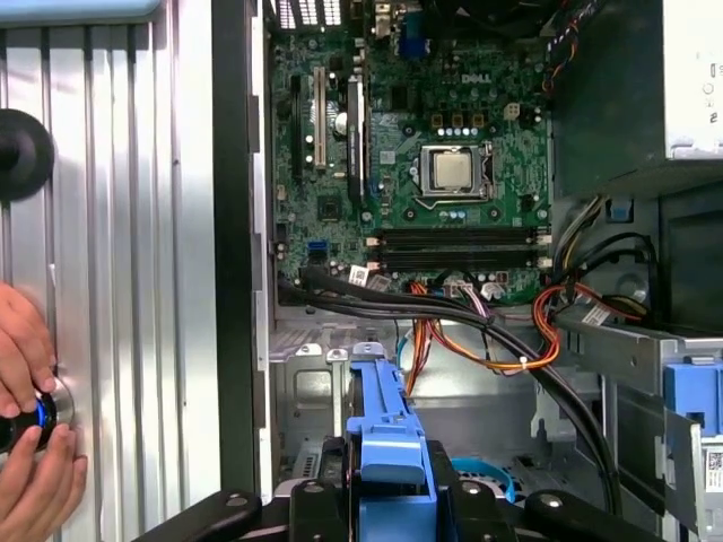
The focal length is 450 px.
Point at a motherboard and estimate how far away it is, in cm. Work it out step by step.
Location: (410, 143)
Opposite edges: (274, 161), (547, 158)
Apparent size = √((547 − 274)² + (161 − 158)²) = 273 px
True size ≈ 24.5 cm
Distance from the camera = focal length × true size / apparent size = 450 × 24.5 / 273 = 40.4 cm
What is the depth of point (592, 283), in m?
0.409
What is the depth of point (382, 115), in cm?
39.7
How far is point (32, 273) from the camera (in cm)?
41.1
